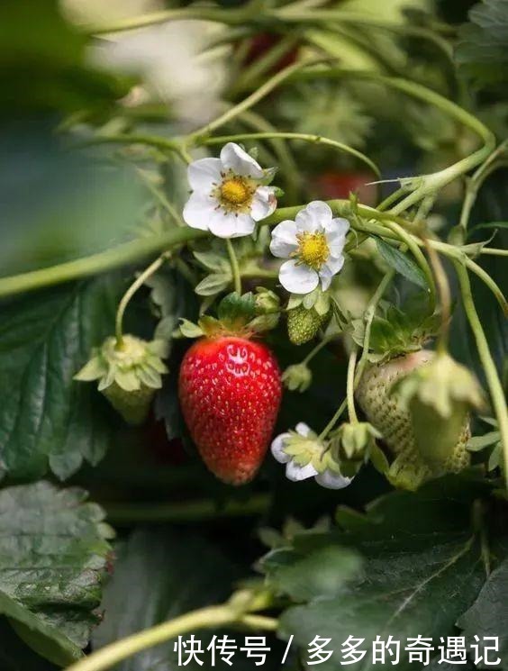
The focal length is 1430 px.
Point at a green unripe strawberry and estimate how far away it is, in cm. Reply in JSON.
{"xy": [403, 425], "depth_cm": 37.8}
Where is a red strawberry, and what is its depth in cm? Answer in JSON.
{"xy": [230, 403], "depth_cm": 39.5}
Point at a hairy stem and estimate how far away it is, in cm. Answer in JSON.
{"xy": [294, 137], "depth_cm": 40.4}
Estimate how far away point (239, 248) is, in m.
0.406
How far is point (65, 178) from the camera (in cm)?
29.3
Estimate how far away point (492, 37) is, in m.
0.431
